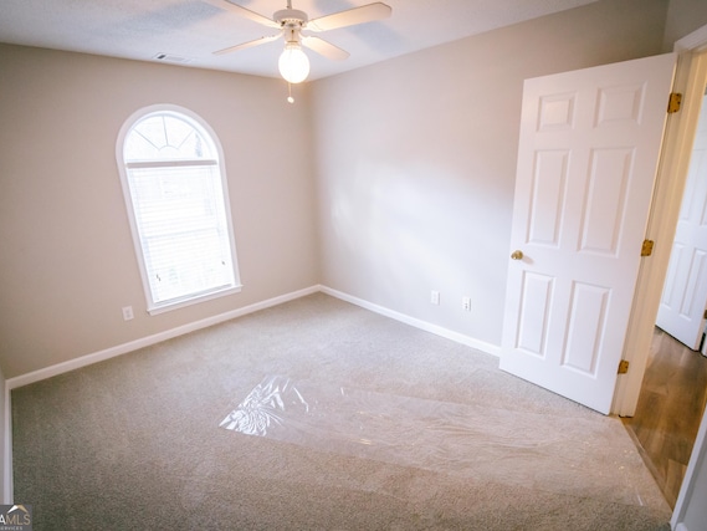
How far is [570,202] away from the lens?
223 cm

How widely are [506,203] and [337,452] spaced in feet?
7.04

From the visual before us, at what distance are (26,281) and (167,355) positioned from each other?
3.98ft

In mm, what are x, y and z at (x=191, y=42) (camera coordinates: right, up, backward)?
(-1187, 1633, -2551)

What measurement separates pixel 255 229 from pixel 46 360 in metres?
2.18

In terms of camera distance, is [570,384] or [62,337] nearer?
[570,384]

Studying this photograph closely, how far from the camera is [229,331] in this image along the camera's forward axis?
367cm

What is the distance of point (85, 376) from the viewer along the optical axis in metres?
2.93

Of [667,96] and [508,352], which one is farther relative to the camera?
[508,352]

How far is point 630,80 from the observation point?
1919mm

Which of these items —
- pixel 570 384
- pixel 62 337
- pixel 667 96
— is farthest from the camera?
pixel 62 337

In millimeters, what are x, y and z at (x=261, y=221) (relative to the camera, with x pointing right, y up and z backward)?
(-1067, 504, -4033)

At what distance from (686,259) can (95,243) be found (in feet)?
17.0

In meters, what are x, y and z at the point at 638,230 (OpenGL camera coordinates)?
(1.63, 0.20, -2.01)

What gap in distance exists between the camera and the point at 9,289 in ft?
8.79

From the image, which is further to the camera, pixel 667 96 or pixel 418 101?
pixel 418 101

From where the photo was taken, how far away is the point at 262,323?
3.82 m

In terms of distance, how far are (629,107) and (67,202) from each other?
3978 mm

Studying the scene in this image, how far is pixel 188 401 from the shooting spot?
259 cm

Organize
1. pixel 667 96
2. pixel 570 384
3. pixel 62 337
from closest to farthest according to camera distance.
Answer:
pixel 667 96 → pixel 570 384 → pixel 62 337

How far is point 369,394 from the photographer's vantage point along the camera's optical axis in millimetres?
2589

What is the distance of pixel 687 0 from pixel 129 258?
4.22 m

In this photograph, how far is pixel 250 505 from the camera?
5.83ft
